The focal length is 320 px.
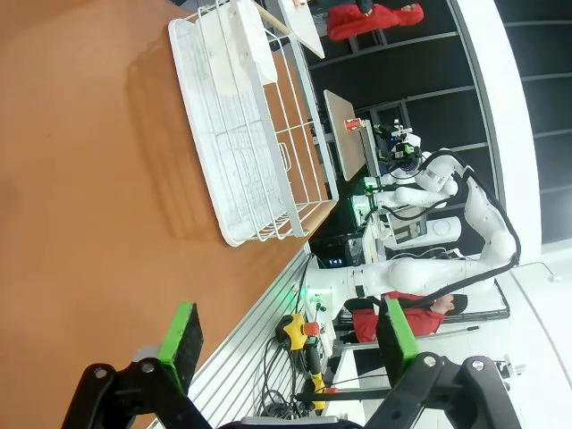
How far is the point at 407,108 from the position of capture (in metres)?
4.377

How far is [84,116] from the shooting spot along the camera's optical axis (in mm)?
309

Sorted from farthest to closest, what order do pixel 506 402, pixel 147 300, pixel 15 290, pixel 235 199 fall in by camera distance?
pixel 235 199 → pixel 147 300 → pixel 15 290 → pixel 506 402

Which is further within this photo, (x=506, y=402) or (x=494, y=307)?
(x=494, y=307)

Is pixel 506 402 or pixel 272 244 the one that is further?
pixel 272 244

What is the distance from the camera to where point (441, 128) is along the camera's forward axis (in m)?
4.225

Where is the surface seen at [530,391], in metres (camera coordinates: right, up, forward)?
(2.280, -1.596, 2.072)

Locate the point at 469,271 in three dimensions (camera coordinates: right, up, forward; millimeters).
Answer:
(563, -158, 873)

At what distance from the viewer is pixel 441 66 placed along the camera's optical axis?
3952 millimetres

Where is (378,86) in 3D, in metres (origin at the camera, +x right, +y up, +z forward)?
(1.406, 2.017, 4.487)

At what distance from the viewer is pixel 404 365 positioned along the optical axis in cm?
12.1

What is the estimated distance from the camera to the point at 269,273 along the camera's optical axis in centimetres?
66.9

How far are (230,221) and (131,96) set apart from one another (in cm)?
26.9

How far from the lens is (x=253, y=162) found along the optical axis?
68.3 centimetres

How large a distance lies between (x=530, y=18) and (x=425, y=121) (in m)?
2.466

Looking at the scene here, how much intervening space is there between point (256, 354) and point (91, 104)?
2.057ft

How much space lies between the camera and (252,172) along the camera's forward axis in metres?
0.669

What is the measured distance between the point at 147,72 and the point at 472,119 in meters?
4.721

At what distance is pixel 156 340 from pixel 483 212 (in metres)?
1.032

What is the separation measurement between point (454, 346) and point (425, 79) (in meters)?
3.604

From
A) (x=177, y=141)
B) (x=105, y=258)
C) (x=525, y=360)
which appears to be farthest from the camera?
(x=525, y=360)

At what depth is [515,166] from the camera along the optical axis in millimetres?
3506

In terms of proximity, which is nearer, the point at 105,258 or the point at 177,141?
the point at 105,258
